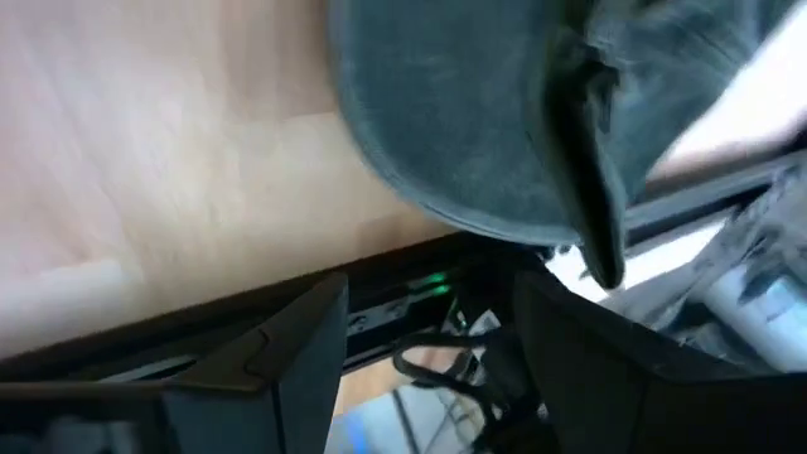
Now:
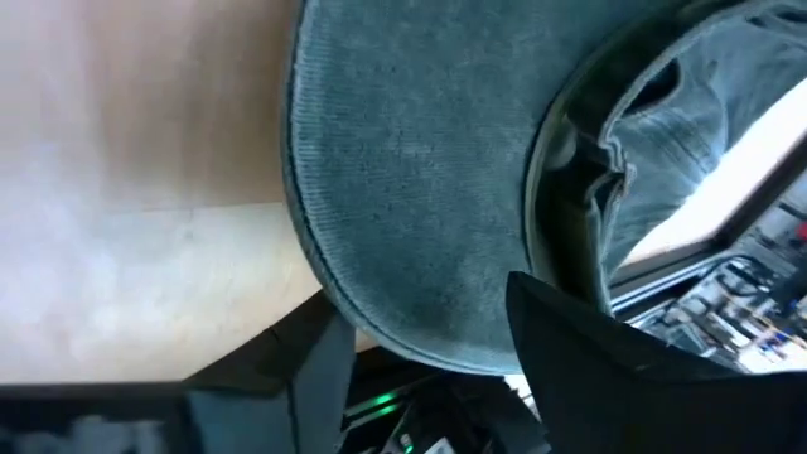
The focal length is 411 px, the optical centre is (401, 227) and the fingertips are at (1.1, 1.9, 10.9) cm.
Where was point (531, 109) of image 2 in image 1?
[529, 18]
